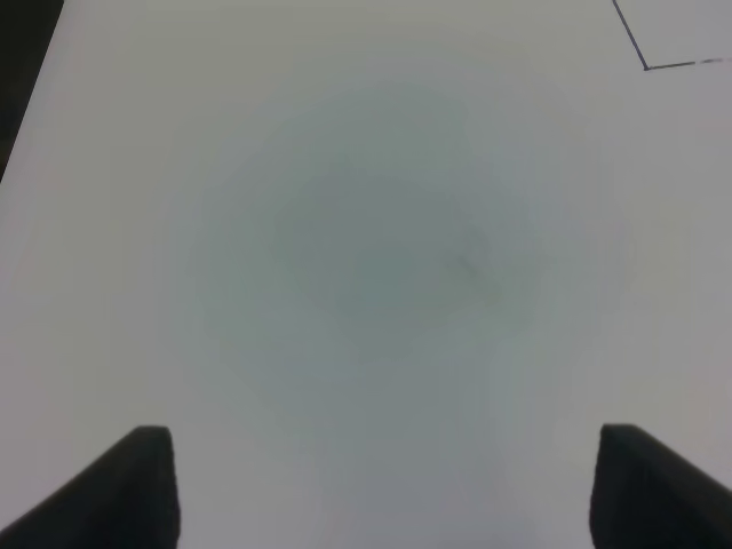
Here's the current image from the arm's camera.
depth from camera for the spot at 373,227
(A) 0.447 meters
(B) 0.948 meters
(A)
Quick one: the spot at 504,283 nearer the lens than the spot at 151,484?
(A) No
(B) Yes
(A)
Looking at this photo, is the spot at 129,474 farther from the camera than the spot at 655,429?
(A) Yes
(B) No
(B)
the depth at the spot at 216,444?
(A) 0.606 meters
(B) 0.379 meters
(B)
Calculate the distance from the spot at 151,484 to the spot at 216,444.
(A) 0.166 meters
(B) 0.282 meters
(C) 0.479 meters
(B)
Judging from the image, how far is the spot at 373,227 from the spot at 655,429?
(A) 0.889 meters
(B) 0.331 meters
(C) 0.202 meters
(D) 0.543 meters
(C)
Using depth, how far is the spot at 339,241 from the spot at 129,474?
(A) 1.117 meters
(B) 0.346 meters
(C) 0.511 meters
(D) 0.756 meters
(B)
Say whether the spot at 339,241 is located less than 0.8 meters from the camera that shot this.
(A) Yes
(B) No
(A)
